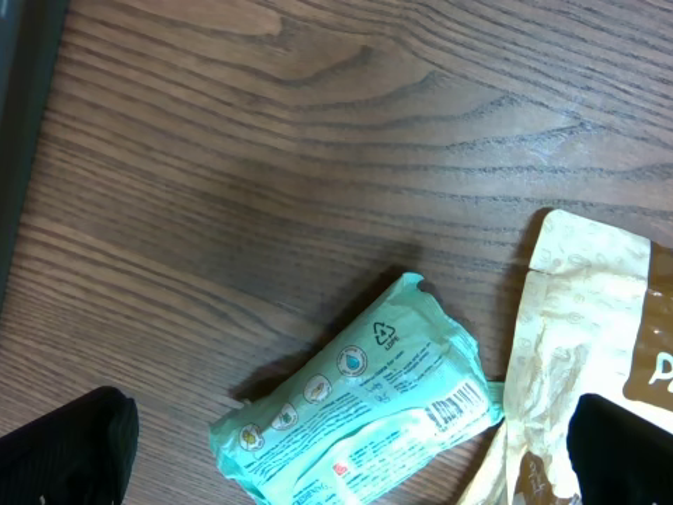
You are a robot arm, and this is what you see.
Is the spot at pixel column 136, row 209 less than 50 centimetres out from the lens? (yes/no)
yes
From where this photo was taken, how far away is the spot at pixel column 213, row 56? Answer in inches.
7.8
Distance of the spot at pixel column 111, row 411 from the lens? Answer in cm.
9.3
